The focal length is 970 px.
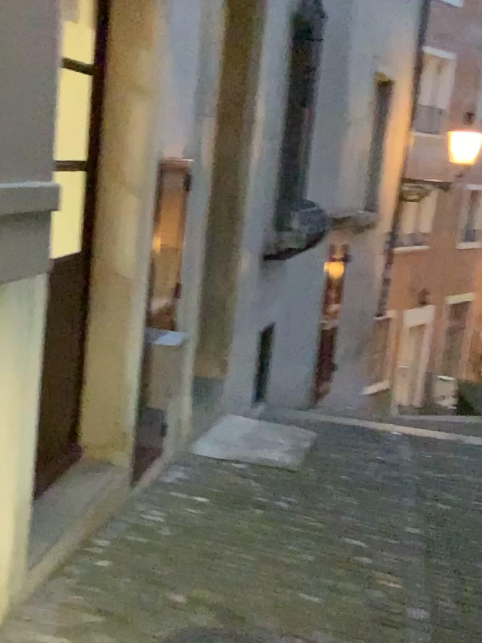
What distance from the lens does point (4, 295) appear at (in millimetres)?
2658

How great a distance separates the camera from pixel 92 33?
397cm

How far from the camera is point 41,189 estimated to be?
2192mm

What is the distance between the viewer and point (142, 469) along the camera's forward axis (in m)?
4.26

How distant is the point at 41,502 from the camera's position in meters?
3.70

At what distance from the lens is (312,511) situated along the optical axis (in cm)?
459

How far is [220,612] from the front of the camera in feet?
10.5

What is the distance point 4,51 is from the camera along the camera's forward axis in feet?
6.85

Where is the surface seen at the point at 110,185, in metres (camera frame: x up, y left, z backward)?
(0.56, 0.54, -4.02)

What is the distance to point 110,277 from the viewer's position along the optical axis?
405 cm

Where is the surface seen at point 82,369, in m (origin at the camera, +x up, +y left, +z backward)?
(-0.20, 0.68, -4.12)
